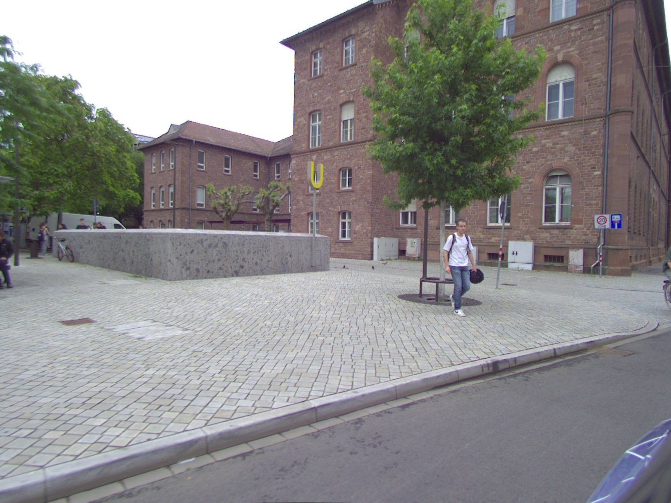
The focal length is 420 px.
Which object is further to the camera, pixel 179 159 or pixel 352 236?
pixel 179 159

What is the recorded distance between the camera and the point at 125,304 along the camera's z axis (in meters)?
8.59

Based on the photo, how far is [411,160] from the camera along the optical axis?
1009 centimetres

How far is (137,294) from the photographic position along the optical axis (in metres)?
9.78

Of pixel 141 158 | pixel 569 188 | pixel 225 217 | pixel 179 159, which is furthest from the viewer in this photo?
pixel 141 158

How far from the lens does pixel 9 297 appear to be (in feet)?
28.7

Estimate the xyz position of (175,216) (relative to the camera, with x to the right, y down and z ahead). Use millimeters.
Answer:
(-17951, -3830, 45555)

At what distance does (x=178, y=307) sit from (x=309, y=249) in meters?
8.89

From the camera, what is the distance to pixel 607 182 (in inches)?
799

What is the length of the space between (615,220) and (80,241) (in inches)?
903

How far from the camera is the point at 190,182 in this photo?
45939 mm

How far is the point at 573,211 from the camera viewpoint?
21210 millimetres

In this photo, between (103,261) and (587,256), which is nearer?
(103,261)

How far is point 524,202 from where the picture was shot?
22.6 metres

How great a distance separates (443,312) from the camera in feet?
27.6

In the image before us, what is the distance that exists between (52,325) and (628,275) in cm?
2166

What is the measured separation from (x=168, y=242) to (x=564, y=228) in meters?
18.7

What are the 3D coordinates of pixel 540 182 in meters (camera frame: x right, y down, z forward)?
(10.40, -3.40, 22.09)

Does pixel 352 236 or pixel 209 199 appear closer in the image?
pixel 352 236

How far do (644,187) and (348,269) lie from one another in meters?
22.4

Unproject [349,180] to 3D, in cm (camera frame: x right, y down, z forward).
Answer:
(91, -465, 2828)

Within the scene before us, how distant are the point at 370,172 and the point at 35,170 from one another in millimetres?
18736

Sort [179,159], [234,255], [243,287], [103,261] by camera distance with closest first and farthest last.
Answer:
[243,287] → [234,255] → [103,261] → [179,159]
